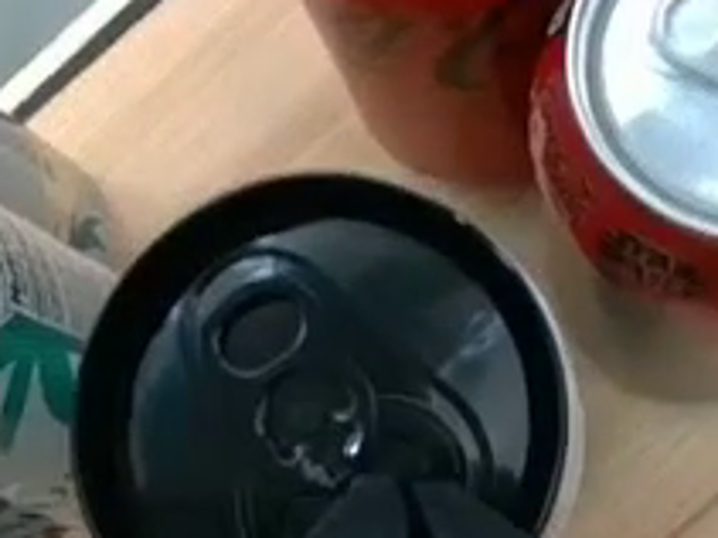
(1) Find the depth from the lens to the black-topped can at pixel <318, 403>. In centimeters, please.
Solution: 12.2 cm
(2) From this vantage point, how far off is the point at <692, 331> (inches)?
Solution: 6.8 in
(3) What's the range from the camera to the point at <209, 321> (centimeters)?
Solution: 12.7 cm
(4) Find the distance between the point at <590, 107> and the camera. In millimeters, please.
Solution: 152 mm
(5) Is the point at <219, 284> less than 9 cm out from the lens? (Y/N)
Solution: N
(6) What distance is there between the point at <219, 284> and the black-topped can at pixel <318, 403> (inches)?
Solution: 0.7 in
